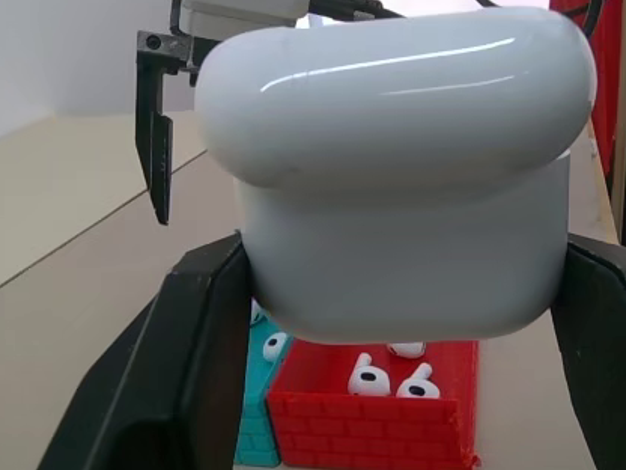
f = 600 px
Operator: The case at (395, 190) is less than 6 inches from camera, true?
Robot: yes
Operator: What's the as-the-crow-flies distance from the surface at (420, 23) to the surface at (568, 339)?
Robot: Around 2 inches, point to point.
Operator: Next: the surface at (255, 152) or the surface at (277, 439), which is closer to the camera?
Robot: The surface at (255, 152), by the look of it.
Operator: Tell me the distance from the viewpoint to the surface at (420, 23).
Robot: I'd say 3 inches.
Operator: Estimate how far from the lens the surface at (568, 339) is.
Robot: Roughly 3 inches from the viewpoint.
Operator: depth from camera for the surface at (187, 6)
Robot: Approximately 9 inches.
